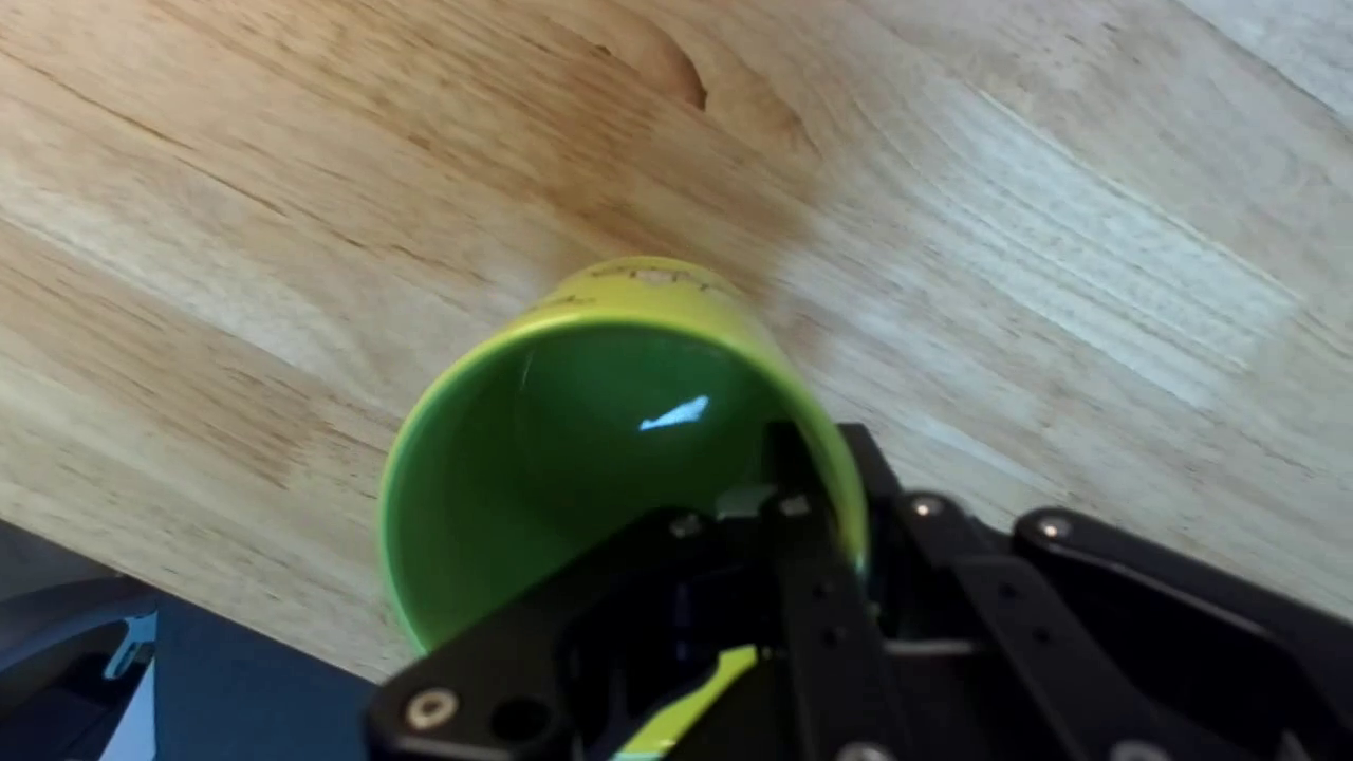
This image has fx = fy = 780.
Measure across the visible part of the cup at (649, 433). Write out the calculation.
True size ≈ 7.4 cm
Opposite edges: (380, 482), (818, 403)
Size in the image = √((818 − 380)² + (482 − 403)²) = 445 px
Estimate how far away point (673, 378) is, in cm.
22.1
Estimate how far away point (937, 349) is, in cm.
28.3
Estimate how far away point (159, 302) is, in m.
0.282
